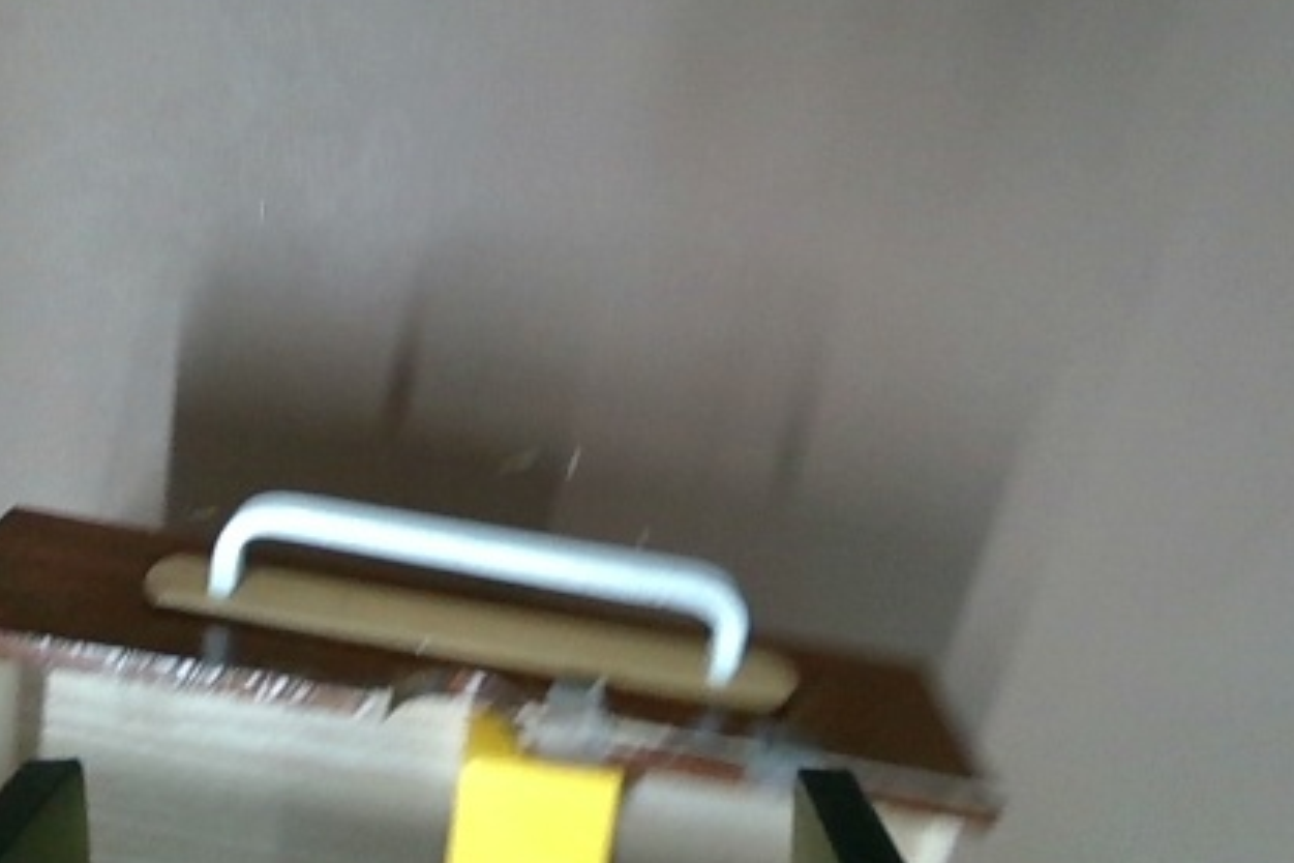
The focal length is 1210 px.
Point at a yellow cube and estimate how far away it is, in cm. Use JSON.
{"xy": [532, 814], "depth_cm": 38.0}
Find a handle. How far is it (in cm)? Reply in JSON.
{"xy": [482, 547], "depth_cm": 37.3}
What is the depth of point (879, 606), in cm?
54.2
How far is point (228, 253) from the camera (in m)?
0.50
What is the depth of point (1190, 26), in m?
0.46
